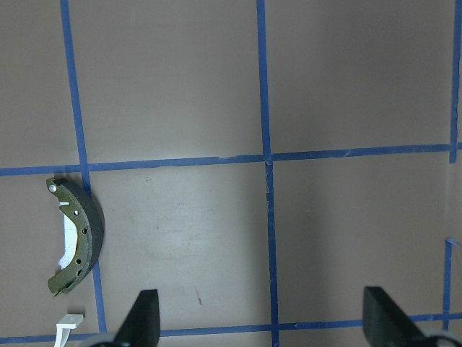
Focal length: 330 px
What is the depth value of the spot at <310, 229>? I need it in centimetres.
~45.1 cm.

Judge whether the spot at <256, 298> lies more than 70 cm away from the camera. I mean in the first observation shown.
Nope.

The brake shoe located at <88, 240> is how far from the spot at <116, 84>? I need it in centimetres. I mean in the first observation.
~20.2 cm.

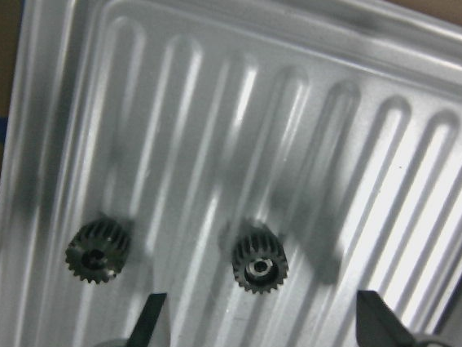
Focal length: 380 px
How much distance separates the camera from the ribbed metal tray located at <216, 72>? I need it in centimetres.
~13.7 cm.

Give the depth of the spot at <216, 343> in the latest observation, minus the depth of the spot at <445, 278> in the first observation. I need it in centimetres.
-29.4 cm.

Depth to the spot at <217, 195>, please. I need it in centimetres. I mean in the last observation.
~14.9 cm.

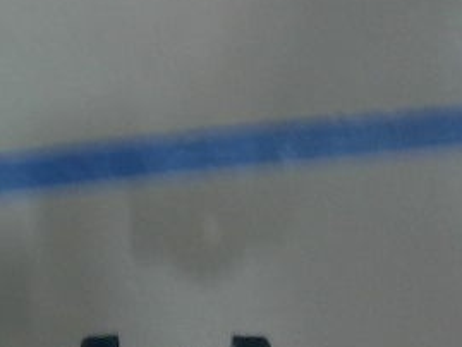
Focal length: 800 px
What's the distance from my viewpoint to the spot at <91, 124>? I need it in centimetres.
~18.2 cm.

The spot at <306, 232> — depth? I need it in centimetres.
~20.1 cm.

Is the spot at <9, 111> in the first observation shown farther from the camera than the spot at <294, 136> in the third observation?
Yep.

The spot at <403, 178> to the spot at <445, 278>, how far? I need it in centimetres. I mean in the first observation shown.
~15.6 cm.

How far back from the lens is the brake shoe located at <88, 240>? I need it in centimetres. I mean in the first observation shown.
~43.0 cm.

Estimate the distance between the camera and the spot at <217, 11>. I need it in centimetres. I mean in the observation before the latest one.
~13.1 cm.

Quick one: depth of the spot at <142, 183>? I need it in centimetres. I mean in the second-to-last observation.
~14.7 cm.

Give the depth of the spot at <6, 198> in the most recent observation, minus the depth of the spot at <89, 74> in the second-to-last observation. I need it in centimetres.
4.8 cm.

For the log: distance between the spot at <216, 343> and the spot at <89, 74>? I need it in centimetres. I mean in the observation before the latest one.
~12.3 cm.

